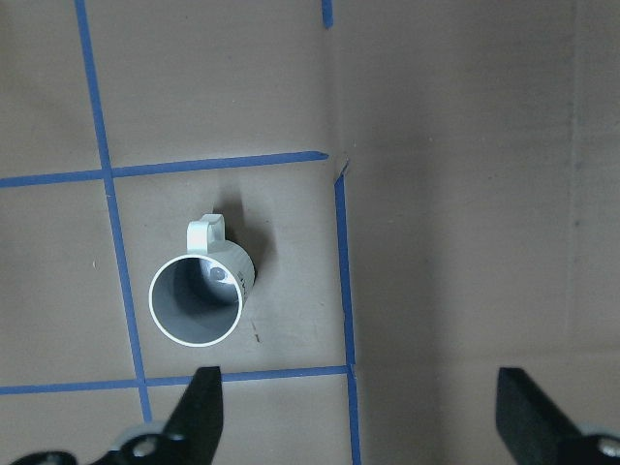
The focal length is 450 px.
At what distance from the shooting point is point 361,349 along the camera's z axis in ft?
1.619

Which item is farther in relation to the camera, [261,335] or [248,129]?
[261,335]

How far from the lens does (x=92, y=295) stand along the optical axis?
1.593 feet

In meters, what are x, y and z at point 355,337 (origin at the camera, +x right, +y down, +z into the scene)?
(0.045, 0.116, 0.491)

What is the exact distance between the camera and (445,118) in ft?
1.470

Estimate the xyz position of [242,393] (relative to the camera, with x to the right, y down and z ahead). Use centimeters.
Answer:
(-8.1, 18.3, 50.5)

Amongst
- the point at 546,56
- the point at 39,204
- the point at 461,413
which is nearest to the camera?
the point at 546,56

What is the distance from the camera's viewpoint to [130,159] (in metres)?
0.458

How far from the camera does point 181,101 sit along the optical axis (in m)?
0.447

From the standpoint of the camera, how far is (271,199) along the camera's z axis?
465mm

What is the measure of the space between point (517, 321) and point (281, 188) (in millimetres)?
292

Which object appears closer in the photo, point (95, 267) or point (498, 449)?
point (95, 267)

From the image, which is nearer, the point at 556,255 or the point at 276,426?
the point at 556,255

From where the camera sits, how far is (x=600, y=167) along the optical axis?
455 millimetres

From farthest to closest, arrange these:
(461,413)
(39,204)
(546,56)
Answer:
(461,413)
(39,204)
(546,56)

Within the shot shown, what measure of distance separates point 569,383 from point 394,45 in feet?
1.351

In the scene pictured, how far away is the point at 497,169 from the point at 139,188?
1.209 feet

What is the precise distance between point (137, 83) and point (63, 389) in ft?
1.143

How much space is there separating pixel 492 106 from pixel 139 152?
359 millimetres

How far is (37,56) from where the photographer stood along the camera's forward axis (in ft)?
1.444

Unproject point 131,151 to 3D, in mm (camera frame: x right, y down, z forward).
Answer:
(-187, -82, 457)

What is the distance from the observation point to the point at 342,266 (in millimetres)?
477

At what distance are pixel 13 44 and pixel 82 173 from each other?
0.140 meters
